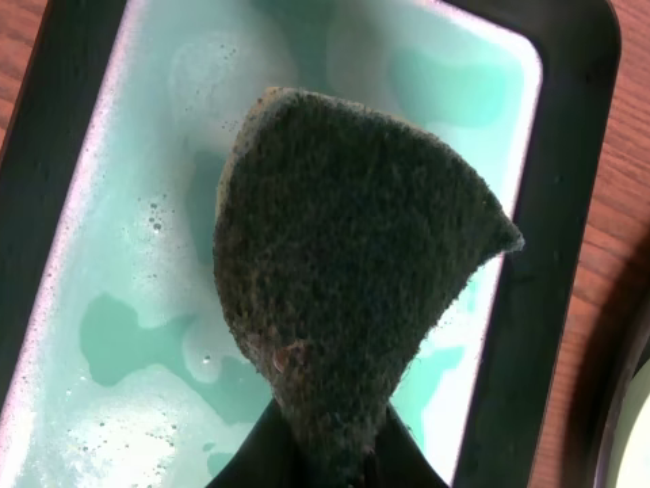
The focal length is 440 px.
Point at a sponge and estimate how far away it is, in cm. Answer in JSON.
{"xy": [363, 222], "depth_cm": 7.2}
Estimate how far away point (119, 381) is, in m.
0.157
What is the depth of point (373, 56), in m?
0.181
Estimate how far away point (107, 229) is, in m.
0.157
